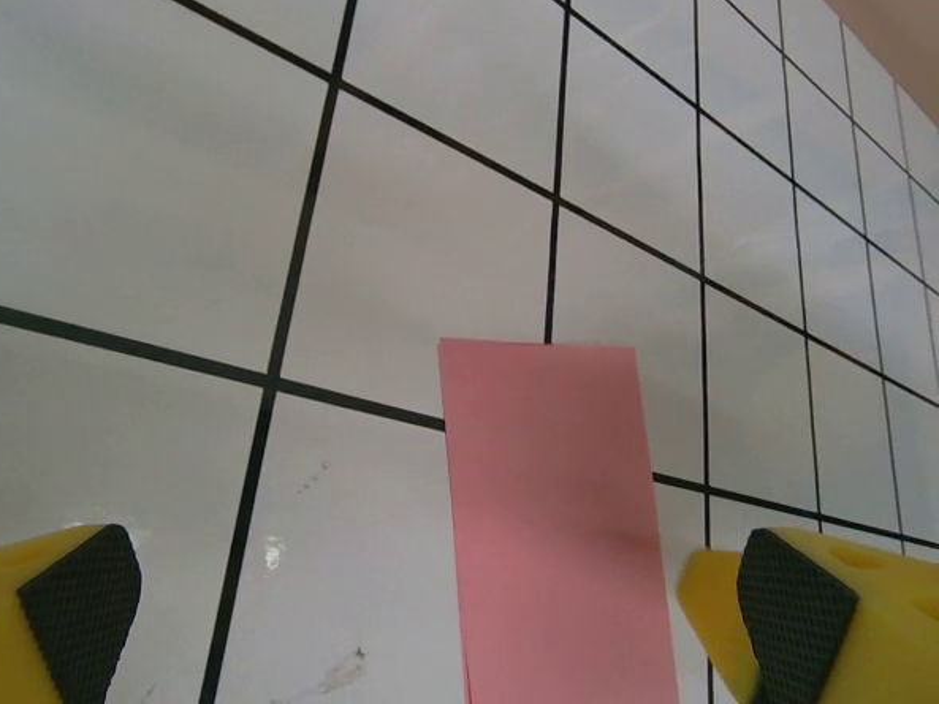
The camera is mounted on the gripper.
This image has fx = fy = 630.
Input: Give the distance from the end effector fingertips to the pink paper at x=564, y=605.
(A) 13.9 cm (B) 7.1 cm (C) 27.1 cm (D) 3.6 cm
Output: A
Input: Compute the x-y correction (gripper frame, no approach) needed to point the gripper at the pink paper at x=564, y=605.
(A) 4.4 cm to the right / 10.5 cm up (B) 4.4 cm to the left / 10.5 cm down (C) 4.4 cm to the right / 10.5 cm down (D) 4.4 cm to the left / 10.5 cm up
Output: C
